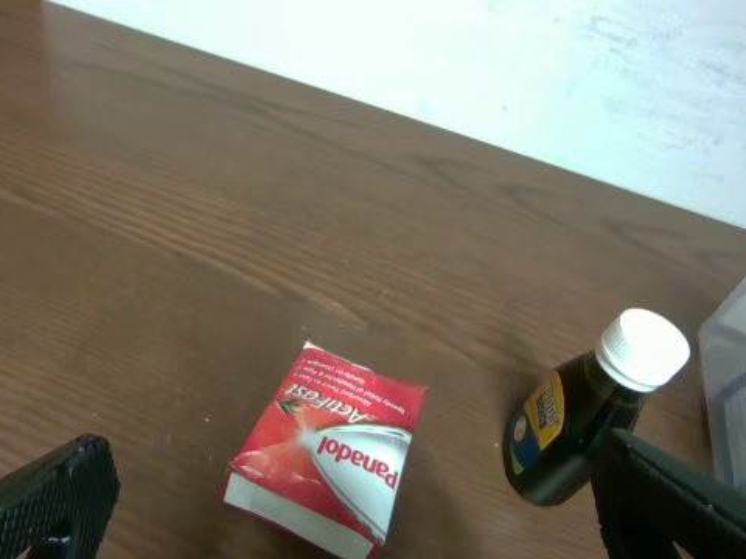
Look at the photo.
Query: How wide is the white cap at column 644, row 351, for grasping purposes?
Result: 3.0 cm.
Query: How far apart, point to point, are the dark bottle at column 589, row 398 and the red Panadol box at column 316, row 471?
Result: 12.4 cm.
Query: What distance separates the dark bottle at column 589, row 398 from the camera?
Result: 22.1 cm.
